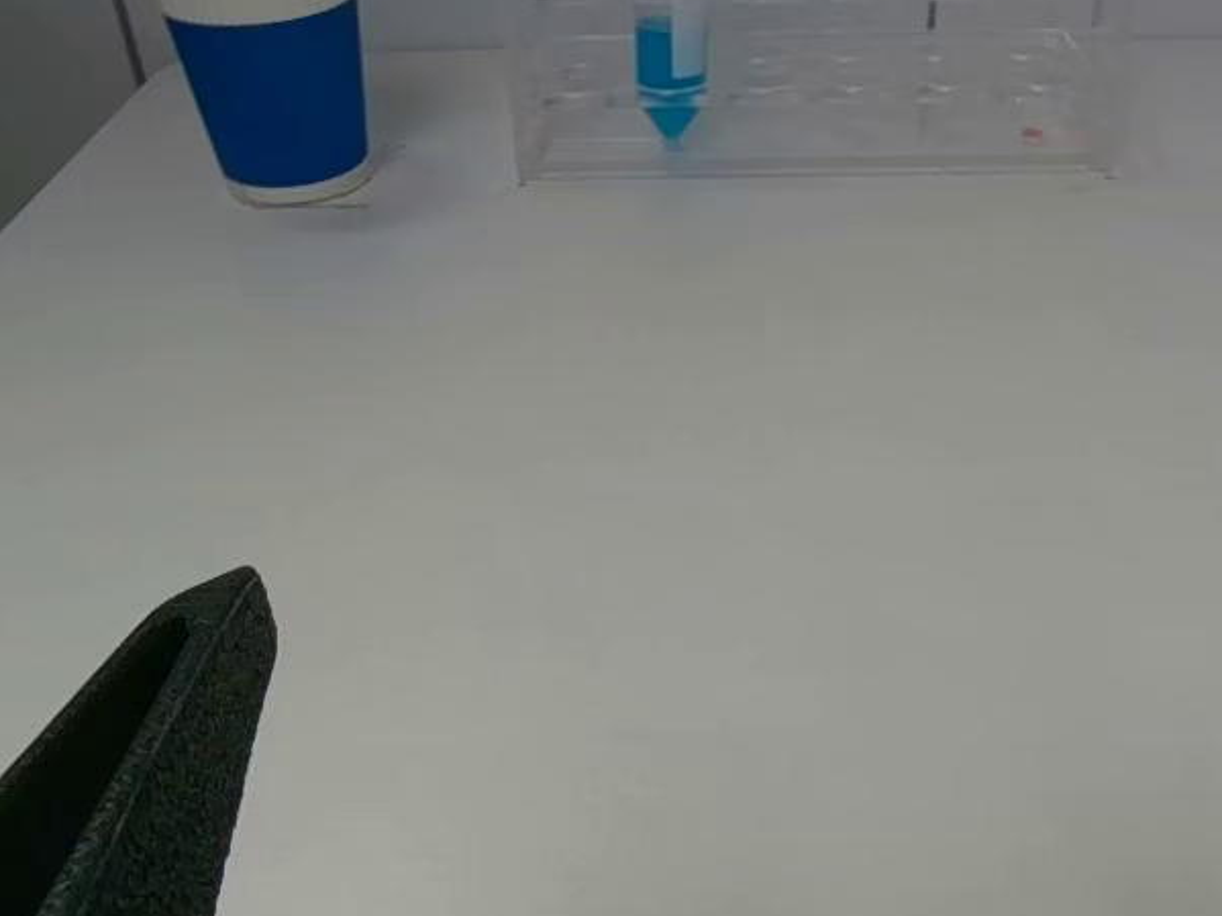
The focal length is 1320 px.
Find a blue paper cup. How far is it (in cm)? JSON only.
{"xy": [239, 47], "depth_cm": 47.7}
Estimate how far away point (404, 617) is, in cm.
33.2
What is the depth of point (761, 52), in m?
0.535
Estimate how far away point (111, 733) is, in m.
0.097
